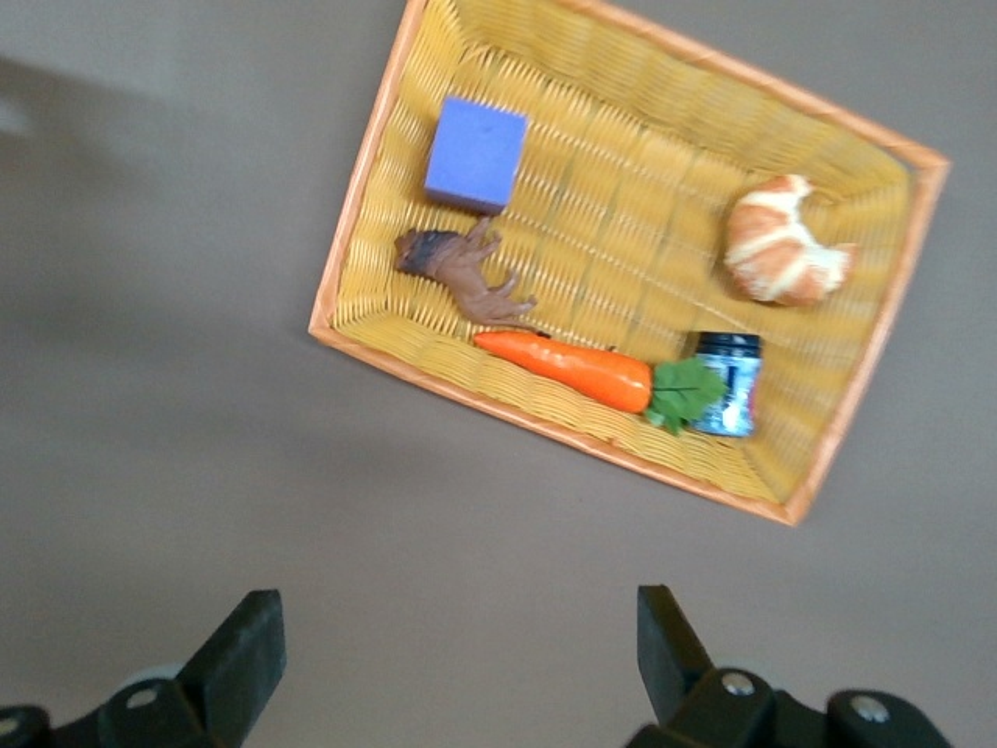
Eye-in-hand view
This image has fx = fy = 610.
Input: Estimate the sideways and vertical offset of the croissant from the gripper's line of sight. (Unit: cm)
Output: 21.6 cm to the right and 11.2 cm up should do it.
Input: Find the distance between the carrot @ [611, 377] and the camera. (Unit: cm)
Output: Roughly 46.2 cm.
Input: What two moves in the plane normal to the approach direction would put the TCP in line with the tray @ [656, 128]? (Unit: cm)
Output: Needs 13.6 cm to the right and 21.8 cm up to point at the tray.
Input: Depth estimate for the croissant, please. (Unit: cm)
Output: The croissant sits about 44.1 cm away.
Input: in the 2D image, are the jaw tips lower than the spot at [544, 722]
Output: No.
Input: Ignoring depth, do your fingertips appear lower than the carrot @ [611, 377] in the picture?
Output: Yes.
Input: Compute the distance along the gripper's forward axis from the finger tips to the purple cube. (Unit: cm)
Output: About 27.1 cm.
